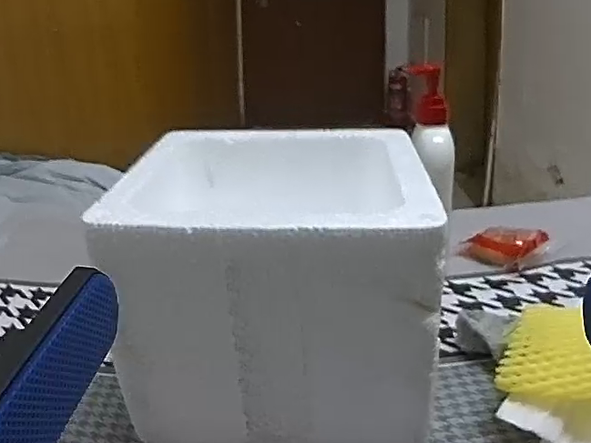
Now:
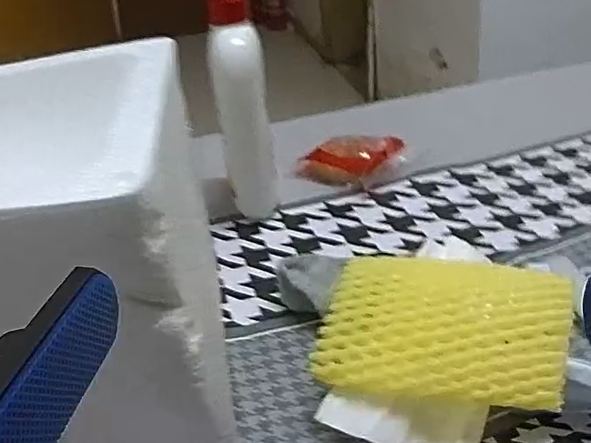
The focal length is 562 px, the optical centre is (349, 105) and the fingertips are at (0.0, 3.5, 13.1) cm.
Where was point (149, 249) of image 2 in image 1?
[437, 266]
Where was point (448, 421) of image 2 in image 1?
[589, 425]
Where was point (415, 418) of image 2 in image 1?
[567, 420]
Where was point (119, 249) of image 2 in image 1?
[419, 264]
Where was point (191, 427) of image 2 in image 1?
[413, 413]
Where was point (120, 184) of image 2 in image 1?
[426, 220]
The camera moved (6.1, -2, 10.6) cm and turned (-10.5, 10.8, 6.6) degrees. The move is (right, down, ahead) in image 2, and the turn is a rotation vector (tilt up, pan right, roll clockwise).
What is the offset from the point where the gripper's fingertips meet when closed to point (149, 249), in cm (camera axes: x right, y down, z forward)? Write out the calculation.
In image 1: (437, 266)
Lens distortion: too large to triangulate
Depth ≈ 16.5 cm
Right of the camera ≈ -6.3 cm
Down from the camera ≈ 4.6 cm
Offset = (right, down, depth) - fingertips = (-6.3, 4.6, 16.5) - (0.0, 3.5, 13.1) = (-6.3, 1.1, 3.4) cm
Between the fingers? no
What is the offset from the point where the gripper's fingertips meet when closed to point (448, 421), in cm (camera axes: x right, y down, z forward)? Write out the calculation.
In image 1: (589, 425)
Lens distortion: too large to triangulate
Depth ≈ 21.9 cm
Right of the camera ≈ 4.4 cm
Down from the camera ≈ 14.1 cm
Offset = (right, down, depth) - fingertips = (4.4, 14.1, 21.9) - (0.0, 3.5, 13.1) = (4.4, 10.6, 8.8) cm
Between the fingers? no
